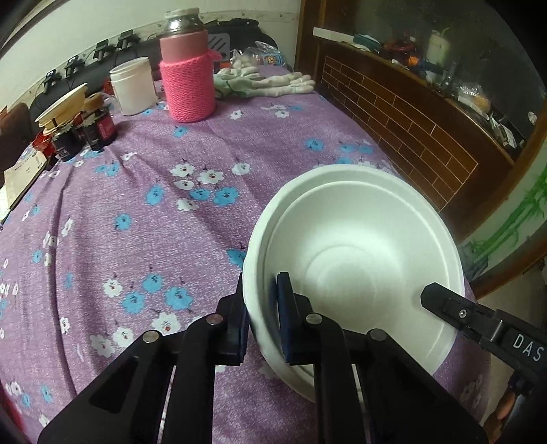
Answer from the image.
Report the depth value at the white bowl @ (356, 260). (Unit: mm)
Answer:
155
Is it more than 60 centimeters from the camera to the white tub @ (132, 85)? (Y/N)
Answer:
N
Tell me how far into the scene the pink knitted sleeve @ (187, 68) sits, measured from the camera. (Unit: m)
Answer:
0.212
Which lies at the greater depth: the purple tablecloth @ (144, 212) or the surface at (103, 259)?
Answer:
purple tablecloth @ (144, 212)
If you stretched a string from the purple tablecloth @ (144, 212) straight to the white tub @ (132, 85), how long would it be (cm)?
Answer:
28.2
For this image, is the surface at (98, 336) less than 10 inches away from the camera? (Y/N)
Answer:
Y
